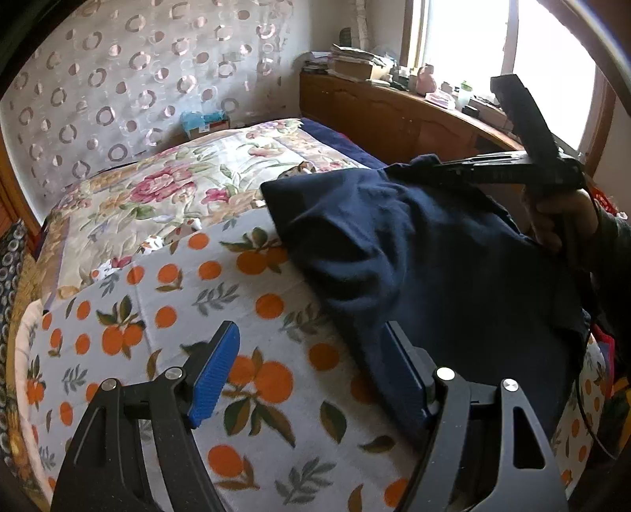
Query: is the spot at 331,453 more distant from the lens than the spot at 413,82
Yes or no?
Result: No
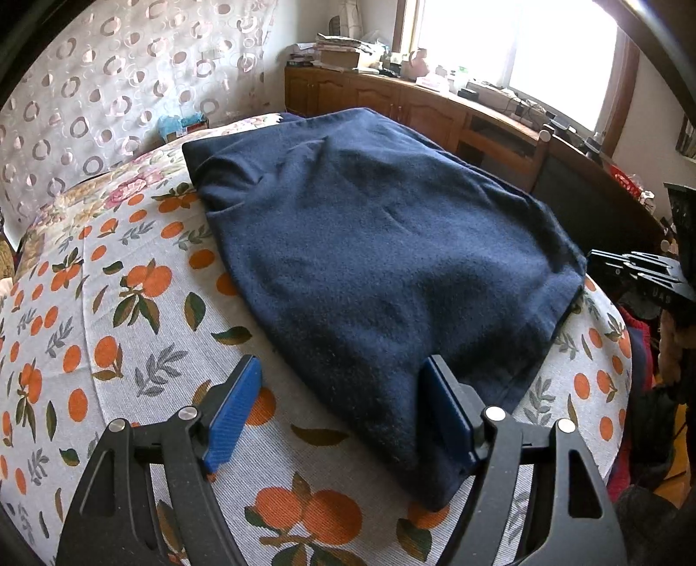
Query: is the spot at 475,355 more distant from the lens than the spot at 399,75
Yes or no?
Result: No
